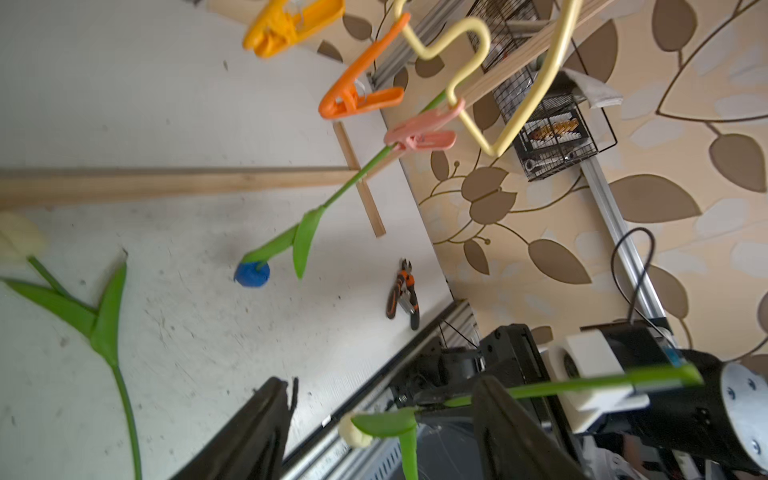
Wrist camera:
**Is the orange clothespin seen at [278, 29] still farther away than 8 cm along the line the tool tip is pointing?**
Yes

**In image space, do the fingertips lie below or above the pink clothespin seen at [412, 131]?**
Below

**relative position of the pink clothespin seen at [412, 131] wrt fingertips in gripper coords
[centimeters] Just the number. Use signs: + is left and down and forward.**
[-2, -7, 15]

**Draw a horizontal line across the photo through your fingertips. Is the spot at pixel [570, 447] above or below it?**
Below

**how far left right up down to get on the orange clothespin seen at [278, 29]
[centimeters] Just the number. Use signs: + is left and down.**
[6, -12]

